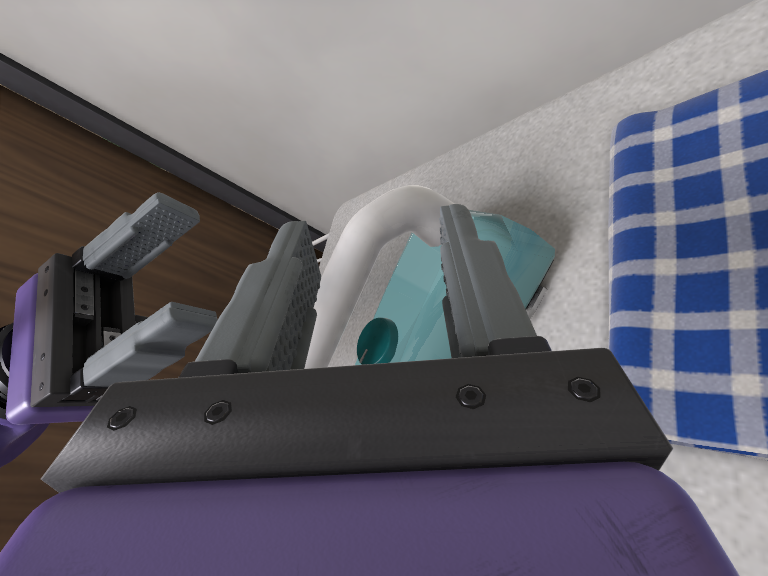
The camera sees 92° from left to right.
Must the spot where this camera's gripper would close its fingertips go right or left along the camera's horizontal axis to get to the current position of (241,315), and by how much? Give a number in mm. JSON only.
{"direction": "left", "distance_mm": 36}

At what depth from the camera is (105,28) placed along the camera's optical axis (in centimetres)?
48.6

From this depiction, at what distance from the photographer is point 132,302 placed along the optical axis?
0.268 metres

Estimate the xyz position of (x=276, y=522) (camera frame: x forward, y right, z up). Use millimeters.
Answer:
(48, -14, -30)

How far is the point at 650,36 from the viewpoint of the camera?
0.357 meters

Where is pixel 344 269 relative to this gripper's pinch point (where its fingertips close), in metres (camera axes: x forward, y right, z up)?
(0.090, -0.023, -0.006)

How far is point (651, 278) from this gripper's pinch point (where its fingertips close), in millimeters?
181

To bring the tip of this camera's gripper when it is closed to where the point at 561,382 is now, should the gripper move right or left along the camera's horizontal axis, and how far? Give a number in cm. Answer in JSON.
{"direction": "right", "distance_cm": 3.2}

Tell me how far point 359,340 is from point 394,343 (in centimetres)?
3.7

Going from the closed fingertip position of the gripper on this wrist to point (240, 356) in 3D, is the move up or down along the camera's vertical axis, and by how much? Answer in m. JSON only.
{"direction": "down", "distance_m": 0.035}

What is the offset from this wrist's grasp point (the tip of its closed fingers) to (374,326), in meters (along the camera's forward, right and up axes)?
(0.138, -0.004, -0.048)

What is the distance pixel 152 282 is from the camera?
2.438 ft

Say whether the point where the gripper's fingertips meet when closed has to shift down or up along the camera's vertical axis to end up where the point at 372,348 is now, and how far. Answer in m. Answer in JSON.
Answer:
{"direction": "down", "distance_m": 0.064}

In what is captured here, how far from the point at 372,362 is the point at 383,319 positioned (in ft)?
0.110

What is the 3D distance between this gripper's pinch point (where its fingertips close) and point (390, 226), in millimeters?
98

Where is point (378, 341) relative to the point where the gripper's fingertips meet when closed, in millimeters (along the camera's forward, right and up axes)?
(127, -1, -58)

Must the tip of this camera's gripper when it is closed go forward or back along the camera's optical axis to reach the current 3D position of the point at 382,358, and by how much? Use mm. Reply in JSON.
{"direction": "forward", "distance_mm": 118}

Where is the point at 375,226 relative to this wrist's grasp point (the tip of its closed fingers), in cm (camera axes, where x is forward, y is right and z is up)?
(9.1, -0.3, 2.2)

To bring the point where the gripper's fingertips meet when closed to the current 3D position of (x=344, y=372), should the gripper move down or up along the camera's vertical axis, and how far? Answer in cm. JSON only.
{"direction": "down", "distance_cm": 3.4}

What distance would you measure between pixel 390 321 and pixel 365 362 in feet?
0.119
